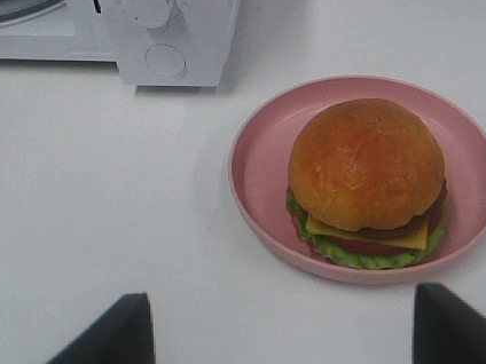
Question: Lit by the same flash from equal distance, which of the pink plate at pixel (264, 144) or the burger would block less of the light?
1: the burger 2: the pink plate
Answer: 1

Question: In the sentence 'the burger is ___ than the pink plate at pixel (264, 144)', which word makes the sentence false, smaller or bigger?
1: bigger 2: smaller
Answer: 1

